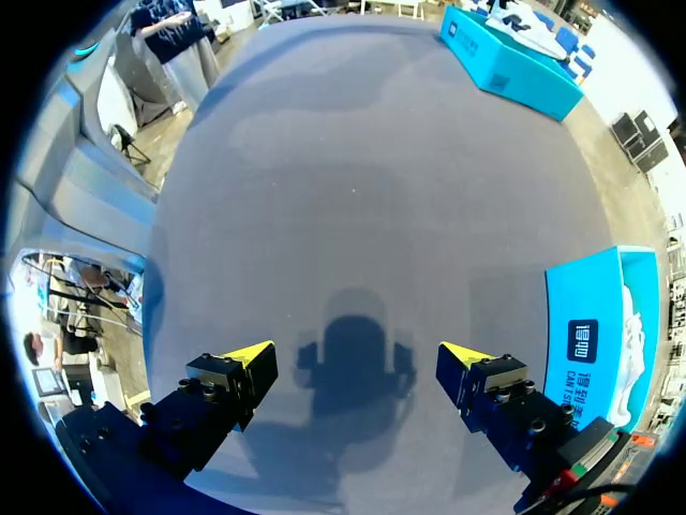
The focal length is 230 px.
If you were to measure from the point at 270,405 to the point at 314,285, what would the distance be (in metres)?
0.161

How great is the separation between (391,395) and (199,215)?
35.8cm

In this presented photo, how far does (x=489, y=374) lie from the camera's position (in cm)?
6.9

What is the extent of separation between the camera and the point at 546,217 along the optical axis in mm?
272

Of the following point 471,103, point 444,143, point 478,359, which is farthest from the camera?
point 471,103

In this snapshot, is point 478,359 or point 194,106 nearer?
point 478,359

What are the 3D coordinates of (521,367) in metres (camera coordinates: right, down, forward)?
(0.067, 0.043, 0.068)

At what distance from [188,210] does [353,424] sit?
1.253 ft

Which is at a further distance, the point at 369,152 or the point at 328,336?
the point at 369,152

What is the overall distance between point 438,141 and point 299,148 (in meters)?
0.212

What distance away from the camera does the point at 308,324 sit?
0.243 m

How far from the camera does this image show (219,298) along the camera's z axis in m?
0.248

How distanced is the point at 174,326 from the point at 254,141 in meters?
0.312

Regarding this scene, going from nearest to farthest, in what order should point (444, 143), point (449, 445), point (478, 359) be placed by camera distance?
point (478, 359)
point (449, 445)
point (444, 143)

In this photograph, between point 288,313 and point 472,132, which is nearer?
point 288,313

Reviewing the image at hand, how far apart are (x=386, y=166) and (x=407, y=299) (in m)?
0.176

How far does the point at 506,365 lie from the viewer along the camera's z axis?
0.242 feet

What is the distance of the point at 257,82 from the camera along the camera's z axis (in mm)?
339

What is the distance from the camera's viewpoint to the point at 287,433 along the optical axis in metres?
0.213

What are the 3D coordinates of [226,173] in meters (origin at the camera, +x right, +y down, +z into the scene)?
(-0.202, -0.140, 0.286)

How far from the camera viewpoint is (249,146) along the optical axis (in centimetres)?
29.6

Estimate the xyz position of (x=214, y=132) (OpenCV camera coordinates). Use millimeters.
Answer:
(-268, -247, 308)

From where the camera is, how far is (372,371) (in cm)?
23.2
